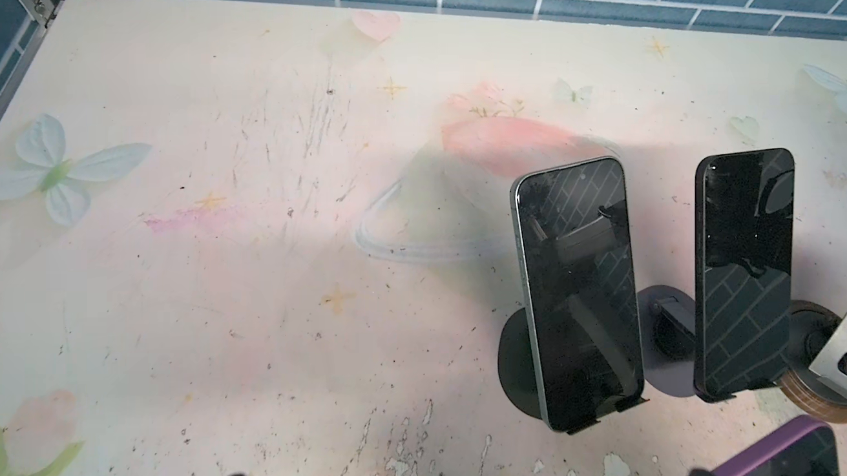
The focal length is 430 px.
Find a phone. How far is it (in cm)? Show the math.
Pixel: (568, 201)
Endpoints: (564, 165), (597, 419)
Apparent size = sqrt((597 - 564)**2 + (419 - 165)**2) = 256 px
Real size ~ 14.6 cm
Depth = focal length * real size / apparent size = 430 * 14.6 / 256 = 24.5 cm
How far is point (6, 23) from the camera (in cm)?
46.1
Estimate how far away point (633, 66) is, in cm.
51.3
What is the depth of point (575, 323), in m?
0.255
